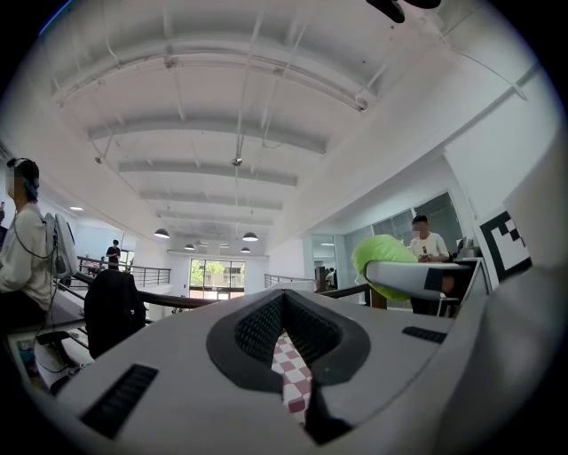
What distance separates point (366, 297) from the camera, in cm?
115.5
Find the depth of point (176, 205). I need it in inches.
164.7
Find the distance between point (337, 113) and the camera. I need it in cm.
160.0
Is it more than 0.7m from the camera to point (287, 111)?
yes
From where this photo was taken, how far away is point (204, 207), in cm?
450.2
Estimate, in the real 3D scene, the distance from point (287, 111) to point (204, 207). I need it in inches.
166.8
